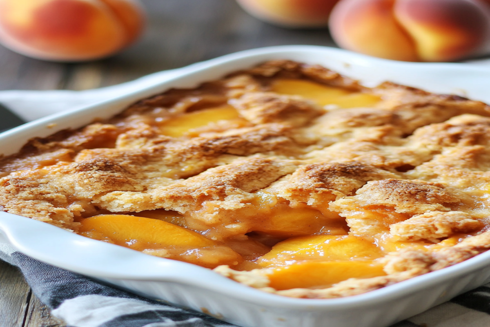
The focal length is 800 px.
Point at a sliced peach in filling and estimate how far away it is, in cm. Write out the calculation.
Location: (158, 240)
Opposite edges: (81, 222), (240, 258)
Apparent span = sqrt((240 - 81)^2 + (258 - 222)^2) = 163 px
True span ≈ 6.5 cm
Distance = focal length * true span / apparent span = 800 * 6.5 / 163 = 31.9 cm
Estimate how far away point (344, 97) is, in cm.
42.5
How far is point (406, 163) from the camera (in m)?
0.360
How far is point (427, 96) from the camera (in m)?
0.421
